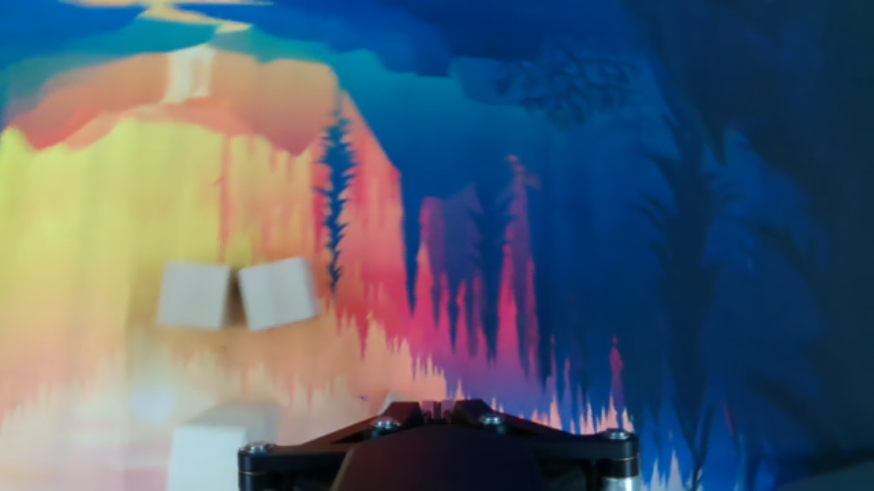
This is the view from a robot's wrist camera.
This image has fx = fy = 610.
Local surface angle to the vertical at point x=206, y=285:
89 degrees
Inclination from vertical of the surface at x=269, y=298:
89 degrees
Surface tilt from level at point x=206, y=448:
5 degrees
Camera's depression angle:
84 degrees
